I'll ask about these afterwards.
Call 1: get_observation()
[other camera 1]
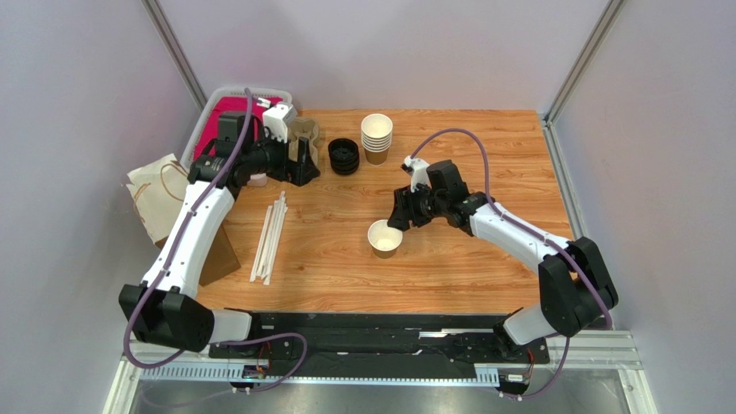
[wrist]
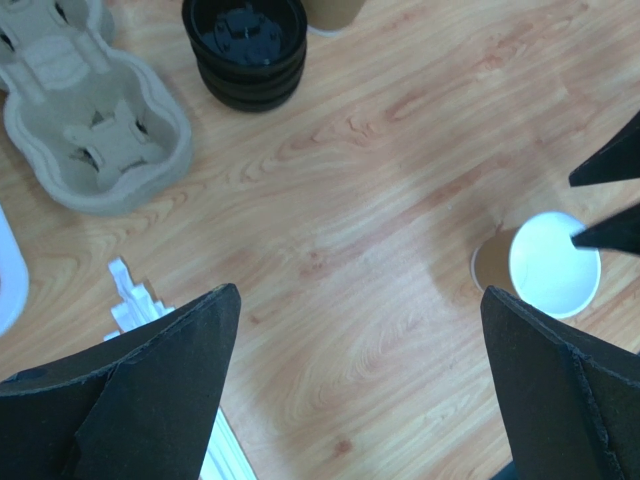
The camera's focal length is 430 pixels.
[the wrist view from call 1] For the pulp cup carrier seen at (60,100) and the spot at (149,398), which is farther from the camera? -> The pulp cup carrier seen at (60,100) is further.
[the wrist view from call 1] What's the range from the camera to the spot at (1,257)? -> I'd estimate 27.1 cm.
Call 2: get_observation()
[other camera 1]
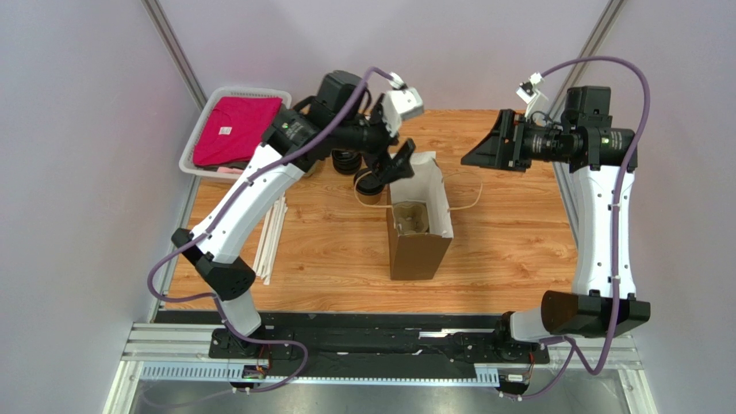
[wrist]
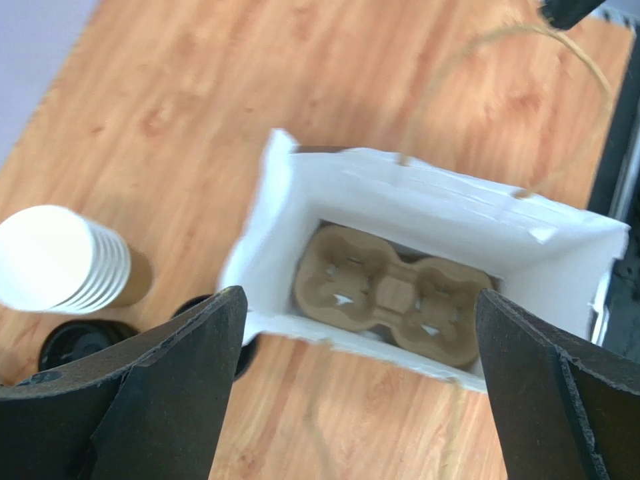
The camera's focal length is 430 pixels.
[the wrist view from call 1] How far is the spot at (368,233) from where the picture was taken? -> 41.5 cm from the camera.
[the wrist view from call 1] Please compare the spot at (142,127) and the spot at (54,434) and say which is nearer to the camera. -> the spot at (54,434)
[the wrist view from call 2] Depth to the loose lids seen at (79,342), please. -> Roughly 47.5 cm.
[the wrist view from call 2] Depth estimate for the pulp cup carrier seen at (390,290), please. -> 46.1 cm or so.
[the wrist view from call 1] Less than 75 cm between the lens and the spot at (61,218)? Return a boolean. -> True
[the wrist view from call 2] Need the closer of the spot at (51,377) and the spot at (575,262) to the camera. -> Going with the spot at (51,377).
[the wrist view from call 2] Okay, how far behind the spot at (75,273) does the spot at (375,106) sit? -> Approximately 17.8 cm.
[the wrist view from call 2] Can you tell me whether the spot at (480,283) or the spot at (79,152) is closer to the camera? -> The spot at (480,283), it seems.
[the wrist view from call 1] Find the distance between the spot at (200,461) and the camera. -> 12.0 cm, roughly.
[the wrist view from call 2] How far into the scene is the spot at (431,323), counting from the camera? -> 46.5 cm, roughly.
